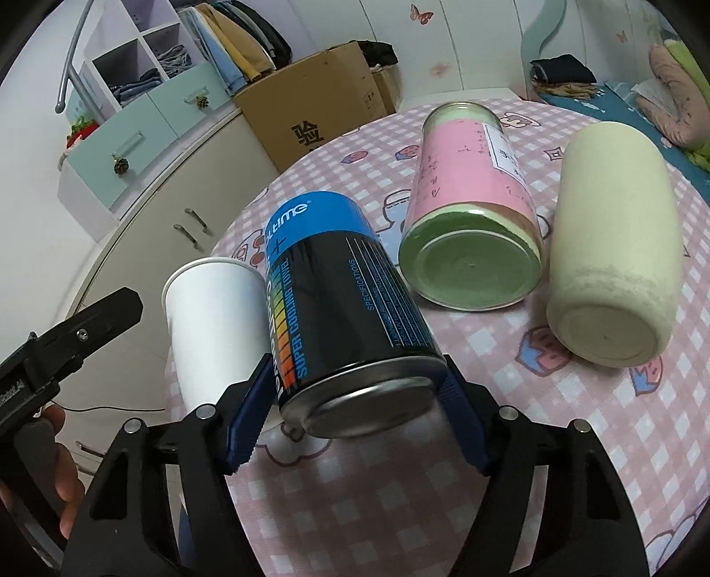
(1) Length of the straight line joining pixel [362, 87] and the blue-and-black can at pixel [351, 306]? A rough figure will do. Tell me briefly.
Solution: approx 1.02 m
(2) Please compare pixel [574, 319] and pixel [554, 126] and say which is nearer to the camera. Tell me briefly.
Solution: Looks like pixel [574, 319].
(3) Pixel [531, 286] and pixel [319, 353]: which of them is farther from the lens? Tell me briefly.
Solution: pixel [531, 286]
(4) how much further back is pixel [362, 87] compared to pixel [562, 194]
A rough figure will do. Tell me briefly.
Solution: 0.70 m, approximately.
(5) Are the camera and the blue-and-black can at pixel [351, 306] separated by more than 0.035 m? True or false?
Solution: True.
(6) Report the depth value at pixel [566, 212]. A rough figure will do. Tell me briefly.
Solution: Roughly 0.09 m.
(7) Q: distance between pixel [562, 194] and pixel [554, 126]? A rough figure will do. Tell me briefly.
Solution: roughly 0.21 m
